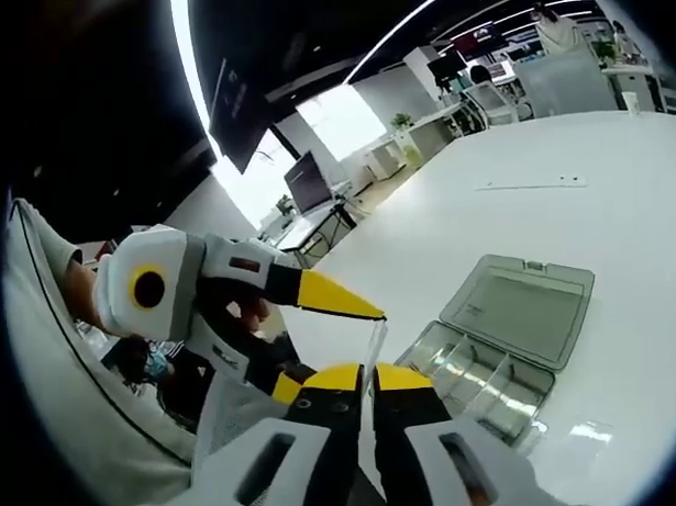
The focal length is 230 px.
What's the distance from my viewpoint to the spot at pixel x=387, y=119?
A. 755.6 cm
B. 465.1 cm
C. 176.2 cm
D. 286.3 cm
B
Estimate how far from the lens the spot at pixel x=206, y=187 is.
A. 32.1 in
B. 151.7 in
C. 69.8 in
B
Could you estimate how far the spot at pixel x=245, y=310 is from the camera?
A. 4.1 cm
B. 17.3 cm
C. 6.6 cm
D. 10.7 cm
B
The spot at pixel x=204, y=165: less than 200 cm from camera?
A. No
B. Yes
A
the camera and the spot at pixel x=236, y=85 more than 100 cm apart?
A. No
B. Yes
A
